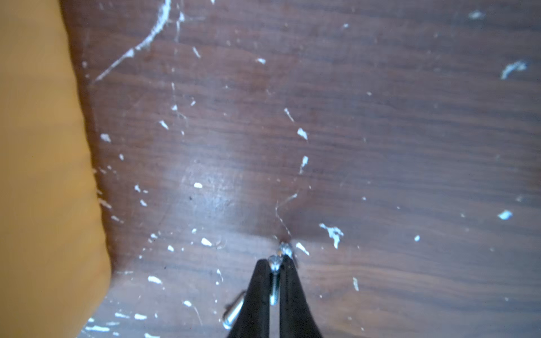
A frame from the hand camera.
The surface at [143, 264] — depth? Roughly is fine.

118 millimeters

The surface at [475, 67] — depth? Roughly is fine.

82 millimeters

The surface at [198, 203] — depth? Roughly is fine.

104 millimeters

The surface at [426, 256] — depth? Roughly is fine.

114 millimeters

The surface at [95, 119] — depth? Roughly is fine.

90 millimeters

The surface at [115, 291] — depth? Roughly is fine.

126 millimeters

Camera-to-surface at [408, 262] range? Roughly is fine.

115 millimeters

If I drew a straight line from the surface at [475, 67] to the surface at [198, 203], how long would it be? Roughly is fine.

143 millimeters

